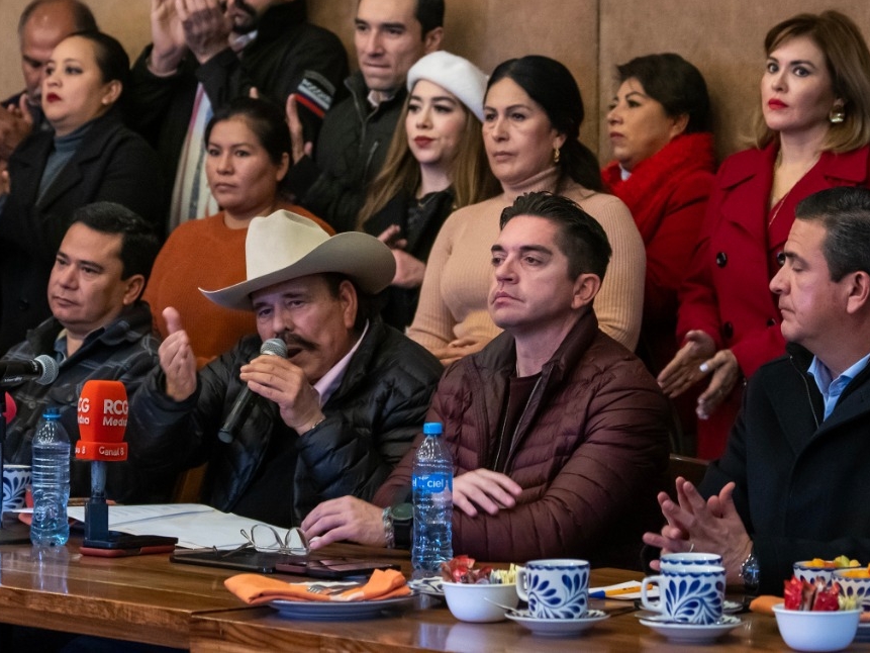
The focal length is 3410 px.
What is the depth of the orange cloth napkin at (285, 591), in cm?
489.5
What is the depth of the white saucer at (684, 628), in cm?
447.4
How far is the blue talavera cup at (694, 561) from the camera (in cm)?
462.1
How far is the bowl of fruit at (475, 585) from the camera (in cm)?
474.0
